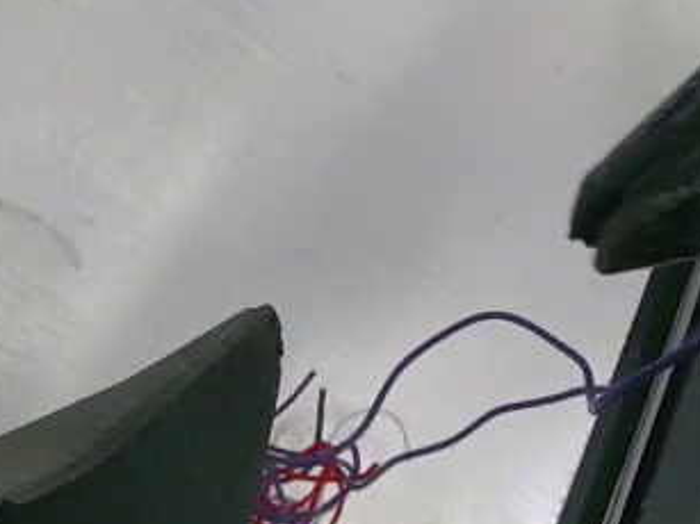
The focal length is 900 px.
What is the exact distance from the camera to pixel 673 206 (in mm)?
117

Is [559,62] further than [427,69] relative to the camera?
Yes

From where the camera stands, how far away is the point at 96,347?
28.4 cm

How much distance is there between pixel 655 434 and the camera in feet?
1.273

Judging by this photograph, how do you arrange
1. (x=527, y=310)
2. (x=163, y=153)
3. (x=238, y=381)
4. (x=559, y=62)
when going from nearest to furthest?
1. (x=238, y=381)
2. (x=163, y=153)
3. (x=527, y=310)
4. (x=559, y=62)

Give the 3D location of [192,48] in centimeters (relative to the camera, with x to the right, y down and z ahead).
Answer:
(-5.2, -7.2, 31.2)

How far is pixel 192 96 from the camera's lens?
0.310 m

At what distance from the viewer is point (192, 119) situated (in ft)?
1.012

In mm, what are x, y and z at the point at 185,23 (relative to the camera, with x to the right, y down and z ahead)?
(-54, -81, 312)

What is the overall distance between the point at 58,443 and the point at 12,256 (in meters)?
0.194

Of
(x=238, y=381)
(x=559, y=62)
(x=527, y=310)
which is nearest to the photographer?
(x=238, y=381)

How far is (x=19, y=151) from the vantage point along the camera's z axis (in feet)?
0.926

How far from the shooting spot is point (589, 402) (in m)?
0.364

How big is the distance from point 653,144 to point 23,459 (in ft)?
0.275

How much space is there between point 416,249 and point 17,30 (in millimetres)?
152

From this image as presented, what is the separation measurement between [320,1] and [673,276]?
20.8 cm

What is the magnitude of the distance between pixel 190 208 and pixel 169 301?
0.103 ft

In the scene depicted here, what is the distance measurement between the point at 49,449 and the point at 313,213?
23.3cm

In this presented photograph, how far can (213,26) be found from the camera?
1.040 ft

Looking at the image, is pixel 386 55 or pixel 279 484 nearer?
pixel 279 484

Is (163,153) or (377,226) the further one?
(377,226)

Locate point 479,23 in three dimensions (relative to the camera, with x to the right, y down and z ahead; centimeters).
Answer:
(5.5, -10.1, 37.3)

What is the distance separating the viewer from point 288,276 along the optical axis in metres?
0.316
